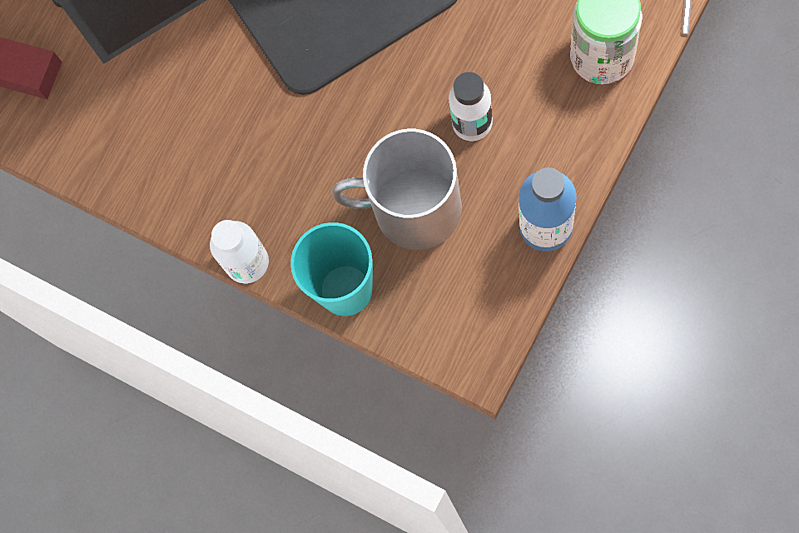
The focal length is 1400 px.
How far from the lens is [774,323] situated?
2.138m

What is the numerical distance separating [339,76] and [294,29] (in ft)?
0.236

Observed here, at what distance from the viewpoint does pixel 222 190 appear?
4.814 ft

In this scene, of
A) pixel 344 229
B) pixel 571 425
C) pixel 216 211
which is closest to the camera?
pixel 344 229

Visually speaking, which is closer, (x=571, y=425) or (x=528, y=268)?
(x=528, y=268)

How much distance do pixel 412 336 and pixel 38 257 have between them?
1.052m

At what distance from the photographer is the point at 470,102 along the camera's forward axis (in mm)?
1368

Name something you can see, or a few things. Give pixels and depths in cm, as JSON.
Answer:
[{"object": "mug", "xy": [409, 188], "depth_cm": 144.6}, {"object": "bottle", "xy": [239, 251], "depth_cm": 136.0}]

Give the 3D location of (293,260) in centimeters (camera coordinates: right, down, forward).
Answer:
(-10.1, -0.6, 132.5)

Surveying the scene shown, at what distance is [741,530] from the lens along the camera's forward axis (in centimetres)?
206.4

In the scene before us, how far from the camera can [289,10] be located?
150.3 centimetres

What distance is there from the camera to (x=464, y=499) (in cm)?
211.1

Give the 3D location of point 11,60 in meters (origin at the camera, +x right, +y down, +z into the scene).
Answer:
(-0.416, -0.221, 1.496)

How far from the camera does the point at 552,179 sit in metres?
1.294

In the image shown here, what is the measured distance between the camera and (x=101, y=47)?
132.7 cm

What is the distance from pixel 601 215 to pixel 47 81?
0.999 m

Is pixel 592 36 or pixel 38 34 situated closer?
pixel 592 36

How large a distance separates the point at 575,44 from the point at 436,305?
29.7 cm
